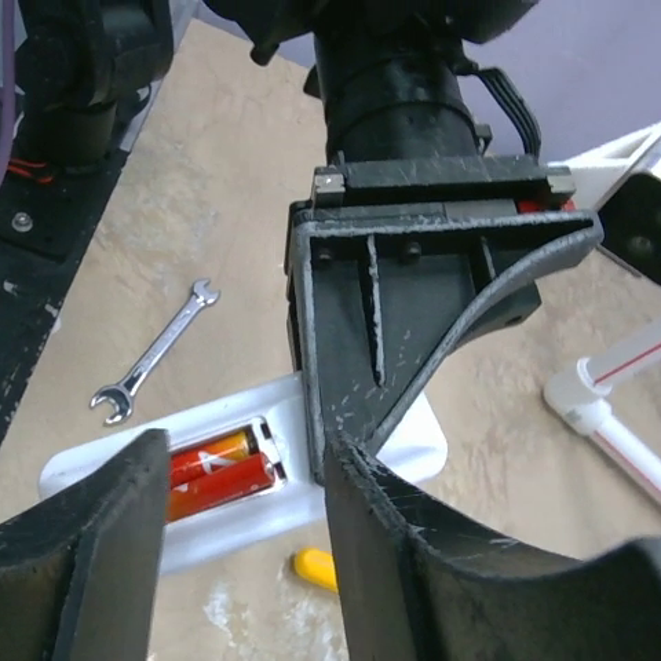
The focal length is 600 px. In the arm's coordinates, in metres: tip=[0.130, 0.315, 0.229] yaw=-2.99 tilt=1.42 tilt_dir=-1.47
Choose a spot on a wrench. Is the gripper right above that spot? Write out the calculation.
Wrench: at (119, 393)
Going straight down, the gripper lands at: (110, 600)
Error right in the image ≈ -0.010 m
Error up in the image ≈ 0.119 m
Image right, in the arm's axes = (cos(yaw), sin(yaw)) = (cos(-2.99), sin(-2.99)) = (-0.989, -0.151)
Image up, in the arm's axes = (-sin(yaw), cos(yaw)) = (0.151, -0.989)
Move = error right × image right + error up × image up = -0.010 × (-0.989, -0.151) + 0.119 × (0.151, -0.989) = (0.028, -0.116) m
Target = tip + move = (0.130, 0.315) + (0.028, -0.116) = (0.158, 0.199) m
Distance to move = √(0.028² + (-0.116)²) = 0.119 m
Lined up (within 0.02 m)? 0.119 ≥ 0.02, so no
